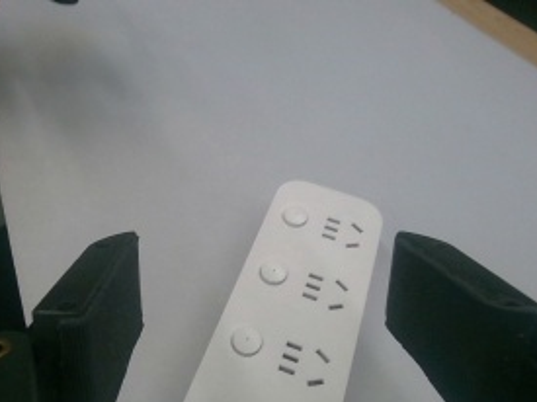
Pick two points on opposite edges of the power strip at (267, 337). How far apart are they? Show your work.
Real size ~ 6.5 cm
Edge pixels: (221, 318), (348, 370)
Size in the image = sqrt((348 - 221)**2 + (370 - 318)**2) = 137 px
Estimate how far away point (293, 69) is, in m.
0.408
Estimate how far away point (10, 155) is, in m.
0.317
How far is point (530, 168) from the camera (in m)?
0.341
